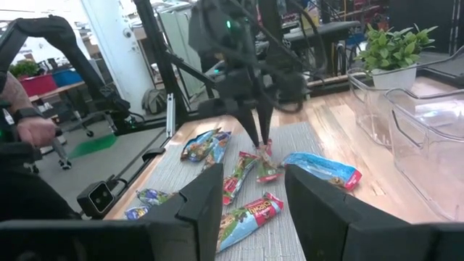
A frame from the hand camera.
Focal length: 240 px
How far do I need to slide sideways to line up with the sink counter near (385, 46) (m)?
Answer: can't see any sink counter
